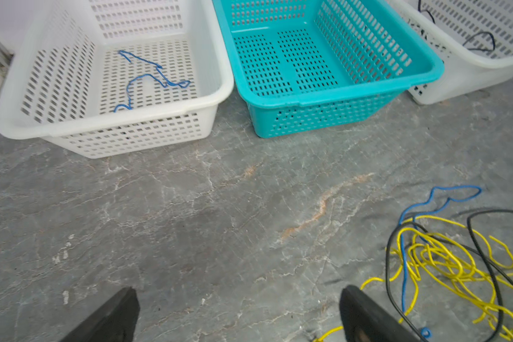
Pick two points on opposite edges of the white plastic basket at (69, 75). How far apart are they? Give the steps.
Physical size ≈ 27.3 cm
Opposite edges: (6, 79), (233, 79)
Size in the image = 233 - 6 = 227 px
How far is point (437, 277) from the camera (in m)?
0.25
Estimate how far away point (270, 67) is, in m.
0.41
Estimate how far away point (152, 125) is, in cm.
26.3
